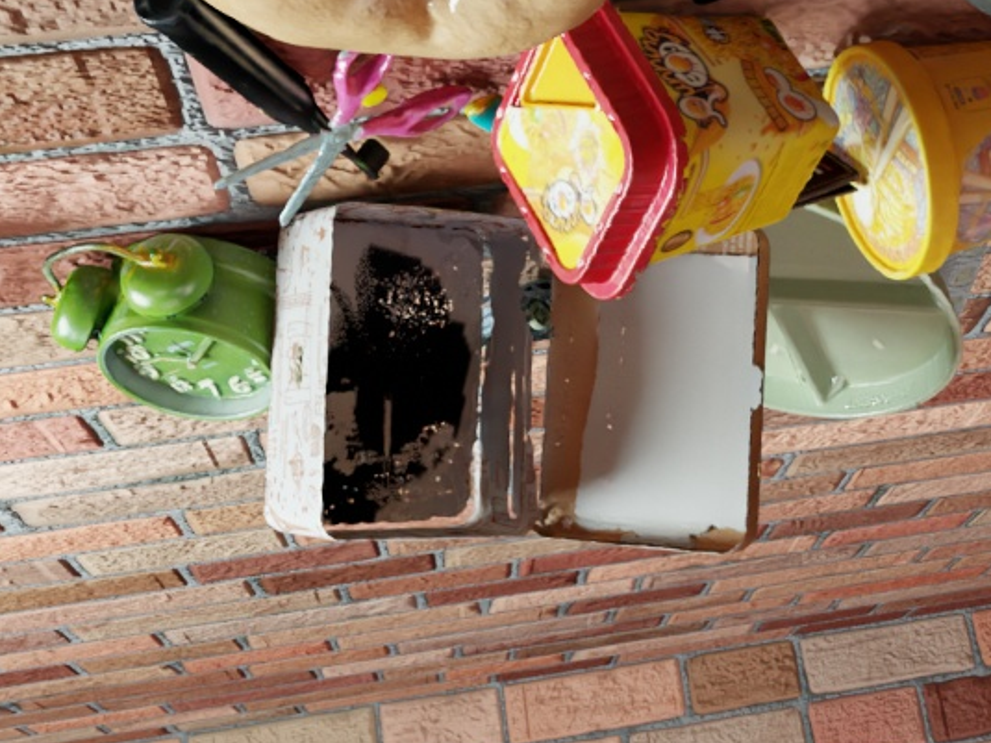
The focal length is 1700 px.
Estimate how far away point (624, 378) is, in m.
0.853
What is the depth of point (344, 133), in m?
0.789
